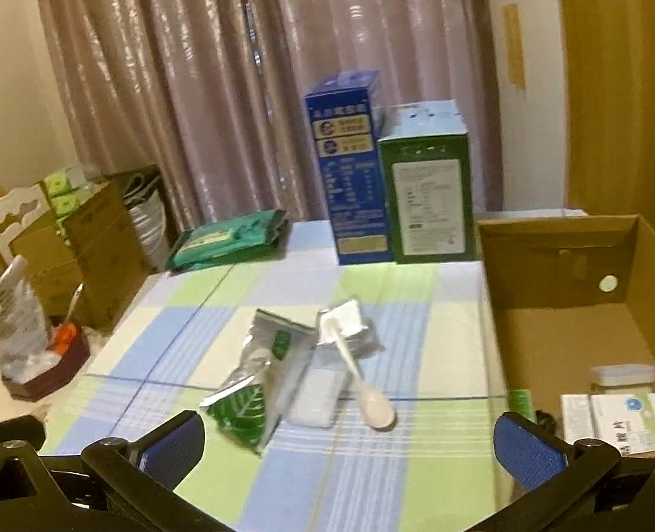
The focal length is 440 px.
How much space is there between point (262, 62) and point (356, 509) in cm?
149.2

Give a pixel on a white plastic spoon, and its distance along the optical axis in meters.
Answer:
[376, 409], 0.437 meters

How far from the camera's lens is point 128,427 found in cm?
48.6

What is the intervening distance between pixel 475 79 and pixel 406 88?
24.1 cm

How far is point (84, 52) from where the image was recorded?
1.611 meters

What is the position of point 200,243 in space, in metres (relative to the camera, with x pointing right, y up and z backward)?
(-0.236, 0.045, -0.803)

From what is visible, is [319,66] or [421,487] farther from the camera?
[319,66]

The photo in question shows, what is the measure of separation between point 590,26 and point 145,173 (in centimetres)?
161.6

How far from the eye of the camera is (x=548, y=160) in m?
0.847

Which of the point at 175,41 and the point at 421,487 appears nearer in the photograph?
the point at 421,487

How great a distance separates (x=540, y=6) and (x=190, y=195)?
1.496 metres

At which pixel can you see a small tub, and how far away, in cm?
(623, 377), 33.4 cm

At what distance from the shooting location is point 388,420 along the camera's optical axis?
1.390 feet

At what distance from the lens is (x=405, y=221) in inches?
25.48

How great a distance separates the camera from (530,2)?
744mm

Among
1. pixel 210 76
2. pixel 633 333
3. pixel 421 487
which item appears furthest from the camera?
pixel 210 76

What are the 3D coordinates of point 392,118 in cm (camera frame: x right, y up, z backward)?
(10.5, 24.6, -70.3)

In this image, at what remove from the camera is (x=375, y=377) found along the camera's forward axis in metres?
0.490

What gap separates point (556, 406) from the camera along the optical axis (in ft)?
1.290
